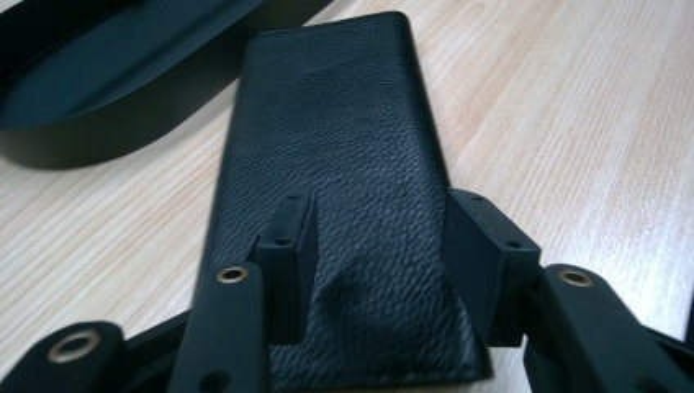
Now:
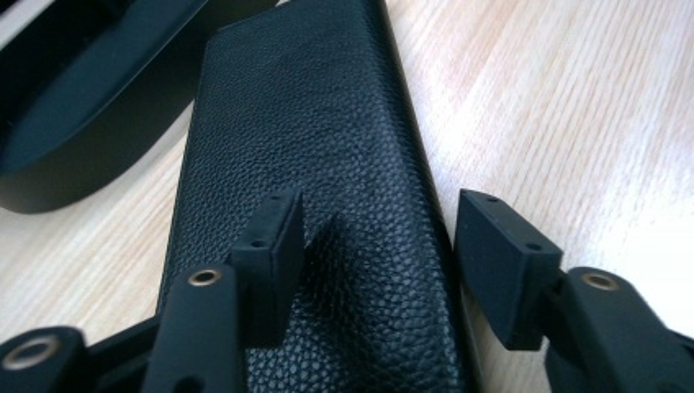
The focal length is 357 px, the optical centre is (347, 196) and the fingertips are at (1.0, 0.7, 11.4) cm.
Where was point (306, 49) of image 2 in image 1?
[347, 67]
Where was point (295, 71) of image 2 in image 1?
[337, 83]
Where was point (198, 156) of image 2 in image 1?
[242, 140]
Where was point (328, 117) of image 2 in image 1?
[366, 126]
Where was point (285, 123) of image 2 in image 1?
[327, 125]
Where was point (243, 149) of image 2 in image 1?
[286, 141]
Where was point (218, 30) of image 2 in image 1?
[259, 33]
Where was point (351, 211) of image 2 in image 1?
[377, 212]
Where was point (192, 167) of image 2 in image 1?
[235, 149]
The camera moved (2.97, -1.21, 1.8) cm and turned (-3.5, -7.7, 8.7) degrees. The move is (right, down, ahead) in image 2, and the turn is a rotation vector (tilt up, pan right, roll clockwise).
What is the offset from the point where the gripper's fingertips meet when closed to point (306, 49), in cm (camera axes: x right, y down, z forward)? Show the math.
In image 1: (347, 67)
Lens distortion: small
Without the rotation = (347, 67) rotated by (3.5, 7.7, -8.7) degrees = (374, 39)
Shift in x = 374 - 306 = 68 px
Pixels from centre = 374 - 347 = 27 px
Depth = (focal length × move right - pixels from centre × move ahead) / shift = (357 × 2.97 - 27 × 1.8) / 68 = (1060.29 - 48.6) / 68 = 1011.69 / 68 = 14.9 cm
Right of the camera = (x - centre x) × depth / focal length = (306 - 347) × 14.9 / 357 = -1.7 cm
Down from the camera = (y - centre y) × depth / focal length = (49 - 196) × 14.9 / 357 = -6.1 cm
From the fingertips = (right, down, depth) - fingertips = (-1.7, -6.1, 14.9) - (1.0, 0.7, 11.4) = (-2.7, -6.8, 3.5) cm
Between the fingers? no
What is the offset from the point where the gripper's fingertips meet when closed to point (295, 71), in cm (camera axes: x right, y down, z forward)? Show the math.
In image 1: (337, 83)
Lens distortion: small
Without the rotation = (337, 83) rotated by (3.5, 7.7, -8.7) degrees = (366, 58)
Shift in x = 366 - 295 = 71 px
Pixels from centre = 366 - 347 = 19 px
Depth = (focal length × move right - pixels from centre × move ahead) / shift = (357 × 2.97 - 19 × 1.8) / 71 = (1060.29 - 34.2) / 71 = 1026.09 / 71 = 14.5 cm
Right of the camera = (x - centre x) × depth / focal length = (295 - 347) × 14.5 / 357 = -2.1 cm
Down from the camera = (y - centre y) × depth / focal length = (71 - 196) × 14.5 / 357 = -5.1 cm
From the fingertips = (right, down, depth) - fingertips = (-2.1, -5.1, 14.5) - (1.0, 0.7, 11.4) = (-3.1, -5.8, 3.1) cm
Between the fingers? no
